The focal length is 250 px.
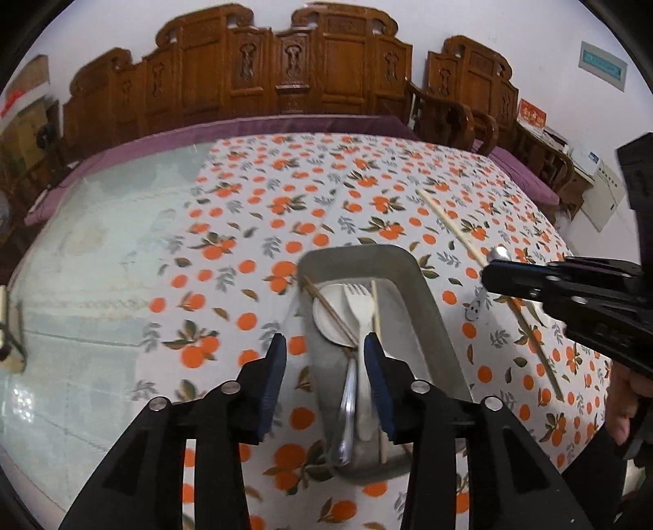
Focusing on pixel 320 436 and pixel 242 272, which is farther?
pixel 242 272

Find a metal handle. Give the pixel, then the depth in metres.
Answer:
(347, 404), 0.205 metres

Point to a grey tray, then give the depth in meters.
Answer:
(355, 250), 0.255 meters

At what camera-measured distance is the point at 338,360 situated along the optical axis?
232mm

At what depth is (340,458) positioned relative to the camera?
17.5 centimetres

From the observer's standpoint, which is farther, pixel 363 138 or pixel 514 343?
pixel 363 138

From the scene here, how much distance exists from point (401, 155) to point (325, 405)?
0.55 meters

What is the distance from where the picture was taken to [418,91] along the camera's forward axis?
0.86 metres

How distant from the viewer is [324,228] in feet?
1.13

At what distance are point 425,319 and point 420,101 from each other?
1129 millimetres

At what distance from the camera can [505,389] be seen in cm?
21.3

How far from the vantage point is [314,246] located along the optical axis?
0.32m

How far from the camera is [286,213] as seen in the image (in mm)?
359

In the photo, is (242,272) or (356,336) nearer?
(356,336)

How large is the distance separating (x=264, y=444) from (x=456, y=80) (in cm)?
165.2

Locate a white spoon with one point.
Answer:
[329,326]

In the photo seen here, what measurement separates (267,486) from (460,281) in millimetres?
325

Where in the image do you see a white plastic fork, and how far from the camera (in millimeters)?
(361, 310), 234 millimeters

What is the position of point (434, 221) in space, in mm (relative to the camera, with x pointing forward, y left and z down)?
(380, -177, -92)

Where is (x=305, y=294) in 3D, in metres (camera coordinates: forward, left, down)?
(0.237, 0.019, 0.016)

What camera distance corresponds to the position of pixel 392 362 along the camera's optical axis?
3.74 inches
